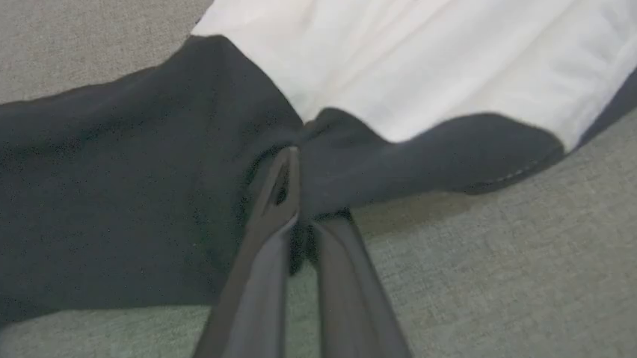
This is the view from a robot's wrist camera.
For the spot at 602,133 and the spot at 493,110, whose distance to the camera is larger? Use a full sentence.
Of the spot at 602,133 and the spot at 493,110, the camera is farther from the spot at 602,133.
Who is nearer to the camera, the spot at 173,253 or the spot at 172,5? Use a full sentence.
Comparing the spot at 173,253 and the spot at 172,5, the smaller distance from the camera belongs to the spot at 173,253.
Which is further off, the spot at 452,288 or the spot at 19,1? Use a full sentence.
Between the spot at 452,288 and the spot at 19,1, the more distant from the lens is the spot at 19,1.
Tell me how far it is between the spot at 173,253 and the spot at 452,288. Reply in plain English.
Straight-line distance, the spot at 173,253 to the spot at 452,288: 9.6 centimeters.
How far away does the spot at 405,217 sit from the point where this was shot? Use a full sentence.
In camera coordinates, the spot at 405,217 has a depth of 13.8 centimeters.
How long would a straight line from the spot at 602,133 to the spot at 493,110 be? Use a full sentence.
As the crow flies, the spot at 602,133 to the spot at 493,110 is 5.7 centimeters.
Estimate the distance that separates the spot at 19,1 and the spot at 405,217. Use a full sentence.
The 3D distance between the spot at 19,1 and the spot at 405,217 comes to 25.8 centimeters.
